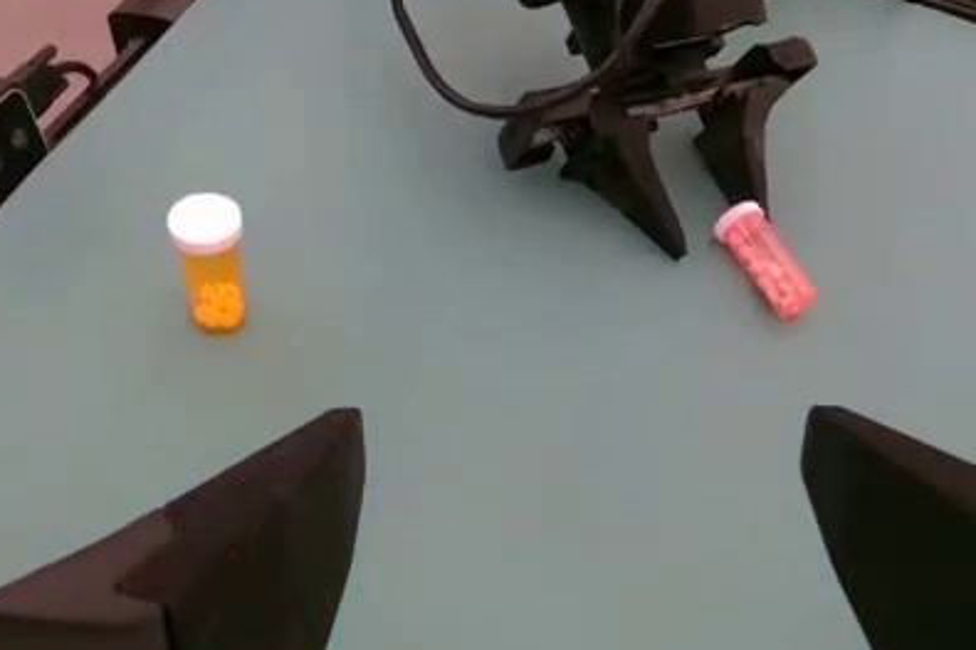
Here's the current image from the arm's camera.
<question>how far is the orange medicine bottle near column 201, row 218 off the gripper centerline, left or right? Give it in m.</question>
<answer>0.124 m left</answer>
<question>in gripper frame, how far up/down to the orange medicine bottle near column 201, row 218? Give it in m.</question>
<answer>0.020 m down</answer>
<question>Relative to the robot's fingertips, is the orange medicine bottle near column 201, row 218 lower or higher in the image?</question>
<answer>higher</answer>
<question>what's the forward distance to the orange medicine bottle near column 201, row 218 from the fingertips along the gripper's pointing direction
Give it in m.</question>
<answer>around 0.193 m</answer>
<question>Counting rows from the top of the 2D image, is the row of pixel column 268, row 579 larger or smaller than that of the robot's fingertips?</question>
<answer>larger</answer>
